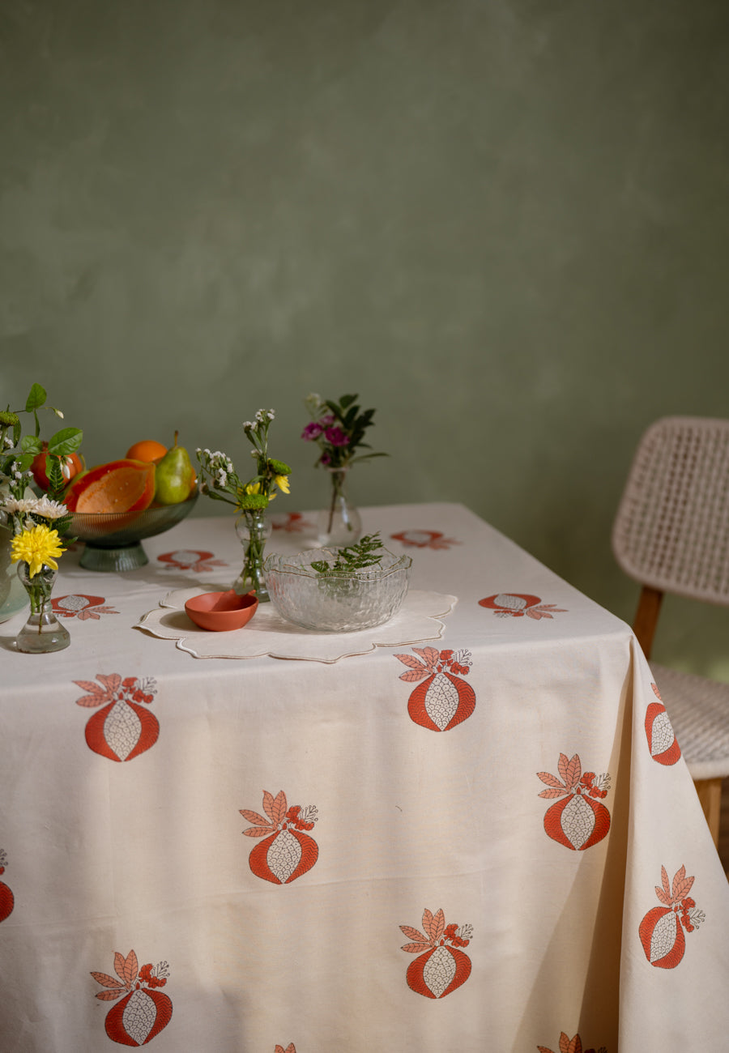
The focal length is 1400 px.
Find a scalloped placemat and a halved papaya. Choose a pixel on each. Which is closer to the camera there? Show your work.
Scalloped placemat: pixel (295, 637), depth ≈ 167.4 cm
Halved papaya: pixel (112, 488), depth ≈ 185.3 cm
Comparison: 167.4 < 185.3
Answer: scalloped placemat
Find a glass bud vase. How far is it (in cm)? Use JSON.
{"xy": [253, 553], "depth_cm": 178.7}
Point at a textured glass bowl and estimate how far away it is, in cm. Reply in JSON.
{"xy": [336, 590], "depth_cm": 167.4}
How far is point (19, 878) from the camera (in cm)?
155.3
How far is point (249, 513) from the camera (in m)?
1.774
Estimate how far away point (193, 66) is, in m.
2.340
